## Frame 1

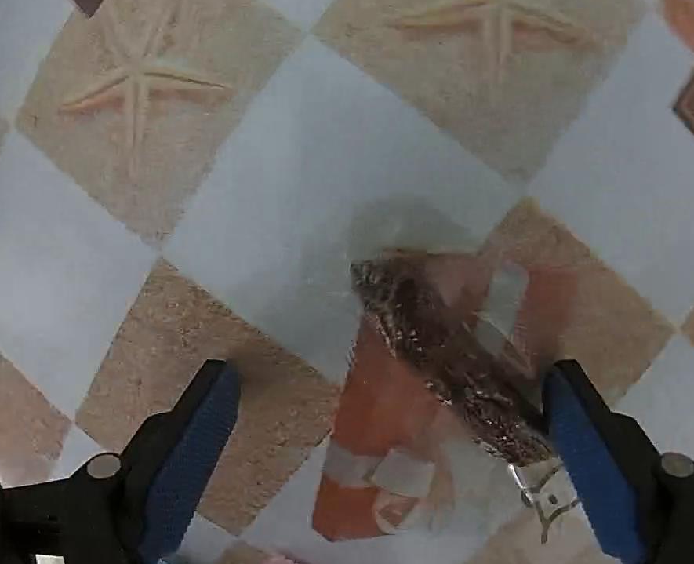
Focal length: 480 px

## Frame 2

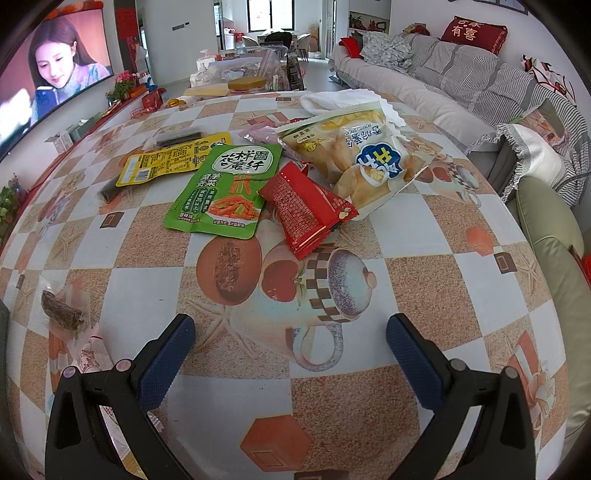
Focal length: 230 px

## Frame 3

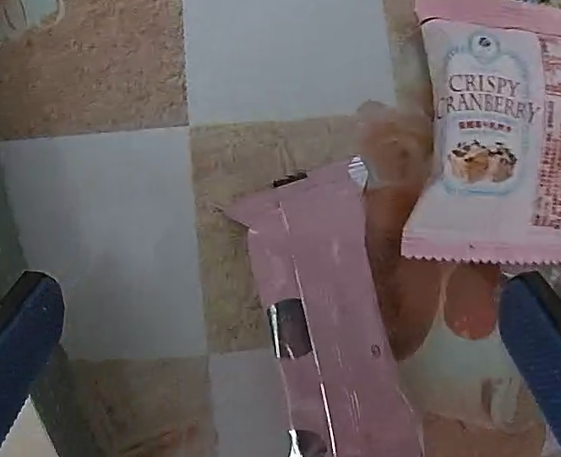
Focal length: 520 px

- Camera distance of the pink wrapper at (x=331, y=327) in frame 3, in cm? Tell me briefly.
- 14.0 centimeters or so.
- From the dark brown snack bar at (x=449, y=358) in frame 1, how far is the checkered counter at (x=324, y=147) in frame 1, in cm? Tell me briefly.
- 5.7 centimeters
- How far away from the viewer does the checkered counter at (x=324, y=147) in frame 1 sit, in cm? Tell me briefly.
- Estimated at 11.0 centimeters.
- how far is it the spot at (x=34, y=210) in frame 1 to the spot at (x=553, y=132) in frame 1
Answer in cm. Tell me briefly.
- Around 14.3 centimeters, point to point.
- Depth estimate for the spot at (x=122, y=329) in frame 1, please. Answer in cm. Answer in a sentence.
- The spot at (x=122, y=329) in frame 1 sits about 12.5 centimeters away.
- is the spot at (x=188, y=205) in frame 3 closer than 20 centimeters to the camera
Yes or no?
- yes
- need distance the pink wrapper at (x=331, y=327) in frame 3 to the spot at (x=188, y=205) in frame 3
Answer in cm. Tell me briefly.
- Around 5.3 centimeters, point to point.
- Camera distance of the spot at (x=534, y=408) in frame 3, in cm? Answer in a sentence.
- Its depth is about 16.2 centimeters.
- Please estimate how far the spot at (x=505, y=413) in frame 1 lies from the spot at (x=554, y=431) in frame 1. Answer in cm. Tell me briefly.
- About 1.3 centimeters apart.
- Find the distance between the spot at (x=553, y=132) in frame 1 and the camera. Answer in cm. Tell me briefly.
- Maybe 10.6 centimeters.
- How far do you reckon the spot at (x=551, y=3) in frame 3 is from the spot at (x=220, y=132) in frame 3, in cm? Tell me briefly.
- Straight line: 12.6 centimeters.
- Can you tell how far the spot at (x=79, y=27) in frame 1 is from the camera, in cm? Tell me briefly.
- Around 10.4 centimeters.
